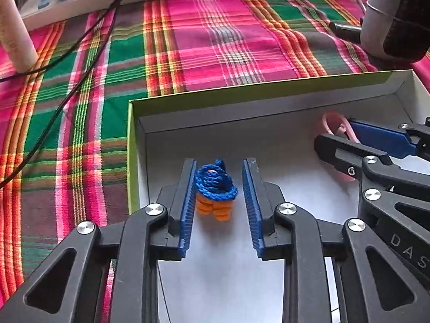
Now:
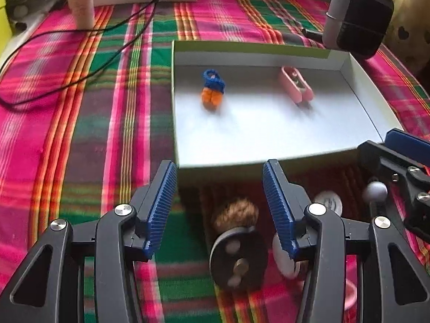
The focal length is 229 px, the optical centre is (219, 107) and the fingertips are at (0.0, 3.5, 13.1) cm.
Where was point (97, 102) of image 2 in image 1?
[38, 213]
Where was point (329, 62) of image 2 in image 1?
[385, 86]
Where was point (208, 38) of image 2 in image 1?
[194, 61]
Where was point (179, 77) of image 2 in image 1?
[152, 154]
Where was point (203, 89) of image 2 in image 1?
[197, 197]
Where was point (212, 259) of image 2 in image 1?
out of view
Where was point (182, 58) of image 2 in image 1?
[153, 123]
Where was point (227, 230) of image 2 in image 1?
out of view
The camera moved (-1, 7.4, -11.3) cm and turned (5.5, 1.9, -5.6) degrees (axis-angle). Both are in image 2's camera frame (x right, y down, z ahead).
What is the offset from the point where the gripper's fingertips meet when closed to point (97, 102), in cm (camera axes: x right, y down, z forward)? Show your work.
In image 1: (38, 213)
Lens distortion: too large to triangulate
Depth by eye ≈ 20.7 cm
Right of the camera ≈ -12.2 cm
Down from the camera ≈ -0.5 cm
From the fingertips = (right, down, depth) − fingertips = (-12.2, -0.5, 20.7) − (0.0, 3.5, 13.1) = (-12.2, -4.0, 7.6) cm
Between the fingers? no
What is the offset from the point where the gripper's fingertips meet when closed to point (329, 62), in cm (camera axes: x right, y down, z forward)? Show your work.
In image 1: (385, 86)
Lens distortion: too large to triangulate
Depth by eye ≈ 28.7 cm
Right of the camera ≈ 15.3 cm
Down from the camera ≈ -6.2 cm
From the fingertips = (right, down, depth) − fingertips = (15.3, -6.2, 28.7) − (0.0, 3.5, 13.1) = (15.3, -9.7, 15.6) cm
Between the fingers? no
